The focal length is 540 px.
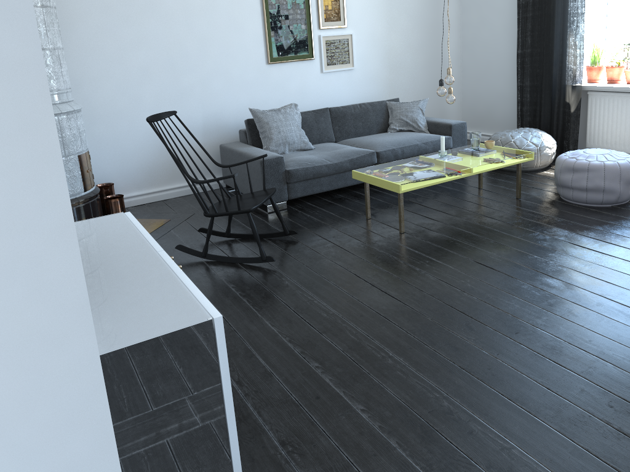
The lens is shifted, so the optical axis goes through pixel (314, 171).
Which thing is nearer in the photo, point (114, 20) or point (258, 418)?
point (258, 418)

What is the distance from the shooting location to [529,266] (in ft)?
10.8

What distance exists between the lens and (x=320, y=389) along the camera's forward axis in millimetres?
2278

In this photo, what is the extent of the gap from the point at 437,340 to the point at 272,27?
3.95 meters

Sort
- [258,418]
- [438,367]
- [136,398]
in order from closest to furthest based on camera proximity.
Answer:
[136,398] < [258,418] < [438,367]

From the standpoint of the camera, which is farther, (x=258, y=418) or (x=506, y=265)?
(x=506, y=265)

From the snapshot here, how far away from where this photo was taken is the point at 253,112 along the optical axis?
5.15m

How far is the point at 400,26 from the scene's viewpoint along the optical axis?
644 centimetres

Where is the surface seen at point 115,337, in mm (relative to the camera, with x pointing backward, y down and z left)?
(-8223, 2526, 3021)

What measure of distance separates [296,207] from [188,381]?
3.37 metres

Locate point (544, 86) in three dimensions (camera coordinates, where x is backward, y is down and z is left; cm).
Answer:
(-583, -92, -247)

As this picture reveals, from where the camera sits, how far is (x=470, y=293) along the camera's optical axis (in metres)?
3.00

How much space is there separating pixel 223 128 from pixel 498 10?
351 cm

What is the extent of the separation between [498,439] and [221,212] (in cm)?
221

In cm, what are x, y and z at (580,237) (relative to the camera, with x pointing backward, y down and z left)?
(-366, 45, -180)

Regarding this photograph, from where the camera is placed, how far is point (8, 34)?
1.62ft

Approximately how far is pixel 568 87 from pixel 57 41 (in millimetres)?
4839

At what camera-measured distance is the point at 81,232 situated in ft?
31.1

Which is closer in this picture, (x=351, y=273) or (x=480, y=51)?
(x=351, y=273)

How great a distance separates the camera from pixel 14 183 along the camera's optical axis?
52 cm

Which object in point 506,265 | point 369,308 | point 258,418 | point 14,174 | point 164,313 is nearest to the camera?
point 14,174

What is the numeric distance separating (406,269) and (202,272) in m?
1.32

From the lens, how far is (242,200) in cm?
382
